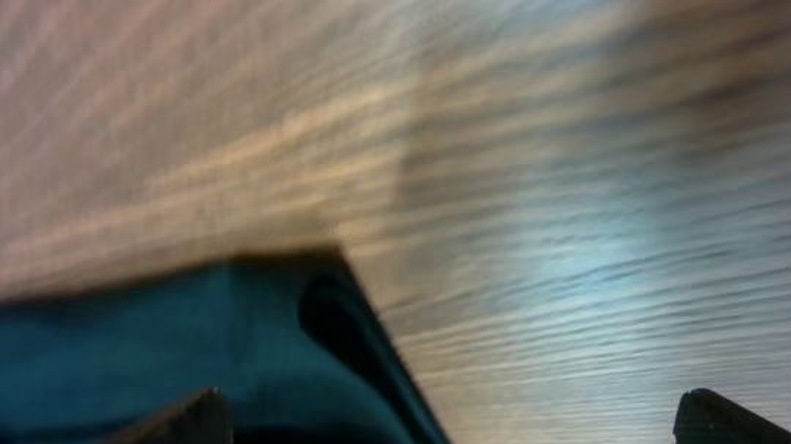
[request] L/R offset to the black fabric at pixel [257, 328] from the tips? Don't use digits.
[reply] left by nine centimetres
[request] Estimate the distance from the camera to the black fabric at pixel [257, 328]. Don't use digits.
[reply] twenty-one centimetres
